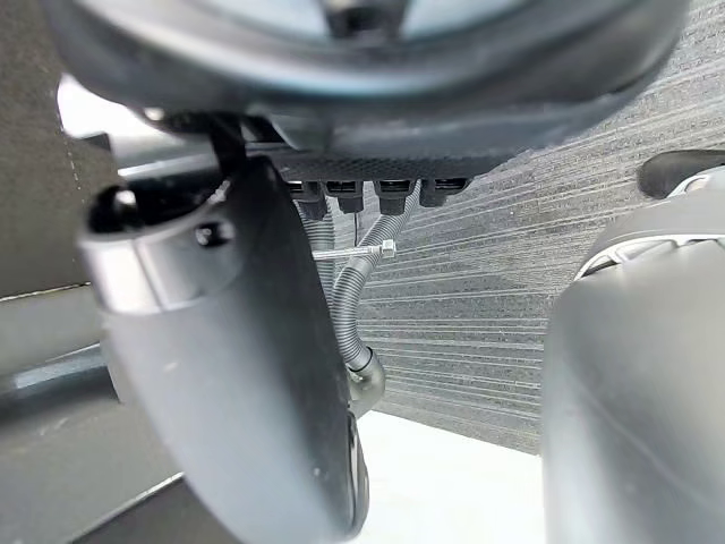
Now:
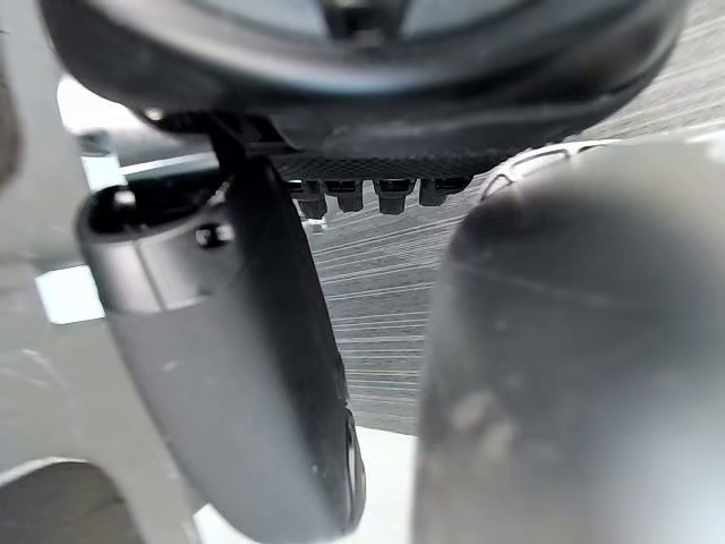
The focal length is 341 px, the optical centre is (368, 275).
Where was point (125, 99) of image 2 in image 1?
on the gripper
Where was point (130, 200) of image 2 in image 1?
on the gripper
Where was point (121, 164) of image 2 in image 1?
on the gripper
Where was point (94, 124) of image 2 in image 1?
on the gripper
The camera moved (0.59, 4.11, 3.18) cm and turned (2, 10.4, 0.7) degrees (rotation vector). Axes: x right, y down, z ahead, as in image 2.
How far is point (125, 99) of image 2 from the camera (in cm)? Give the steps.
Same point in image 1: it moves with the camera, so can't triangulate
Depth ≈ 4.9 cm
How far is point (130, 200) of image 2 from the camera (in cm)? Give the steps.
Same point in image 1: it moves with the camera, so can't triangulate
Depth ≈ 5.4 cm
